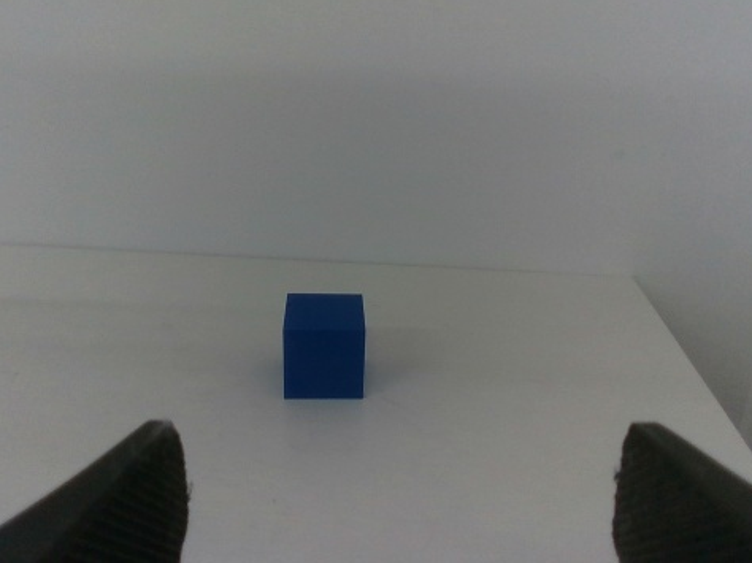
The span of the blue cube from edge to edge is five centimetres.
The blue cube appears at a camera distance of forty-three centimetres.
